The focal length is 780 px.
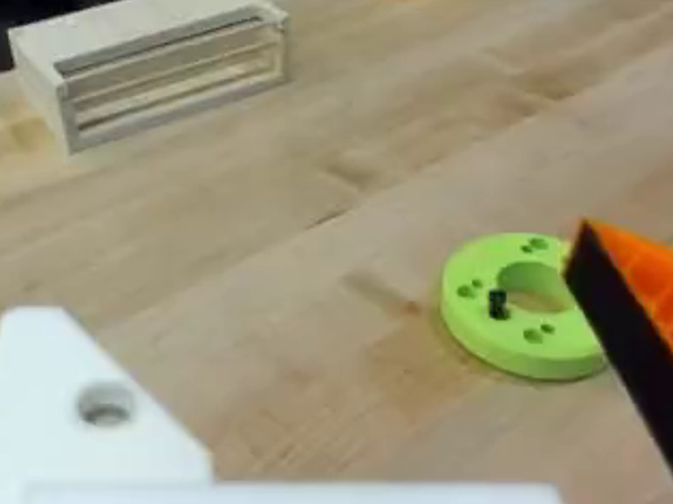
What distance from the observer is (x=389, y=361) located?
388 millimetres

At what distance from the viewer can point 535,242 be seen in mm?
433

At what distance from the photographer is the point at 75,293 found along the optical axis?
41.2 cm

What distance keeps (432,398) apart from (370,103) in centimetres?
26.9

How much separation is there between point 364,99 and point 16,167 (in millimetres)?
255

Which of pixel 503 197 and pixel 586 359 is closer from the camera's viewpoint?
pixel 586 359

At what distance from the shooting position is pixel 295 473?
33.8 cm

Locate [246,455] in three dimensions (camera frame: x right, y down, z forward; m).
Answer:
(-0.040, 0.089, 0.342)

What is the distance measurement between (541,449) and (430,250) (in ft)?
0.436

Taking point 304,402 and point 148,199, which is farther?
point 148,199

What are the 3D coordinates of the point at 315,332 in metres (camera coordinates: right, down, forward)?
(-0.012, 0.040, 0.400)

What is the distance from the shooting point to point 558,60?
2.061ft

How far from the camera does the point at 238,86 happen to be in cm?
57.3

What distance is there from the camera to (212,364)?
0.380m

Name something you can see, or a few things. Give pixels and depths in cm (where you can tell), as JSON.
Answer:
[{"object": "bright green ring", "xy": [520, 304]}, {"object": "bare white holder", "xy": [75, 443], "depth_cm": 14.2}]

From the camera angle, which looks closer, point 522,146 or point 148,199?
point 148,199

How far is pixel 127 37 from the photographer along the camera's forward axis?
1.759 ft

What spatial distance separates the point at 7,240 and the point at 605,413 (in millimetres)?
331
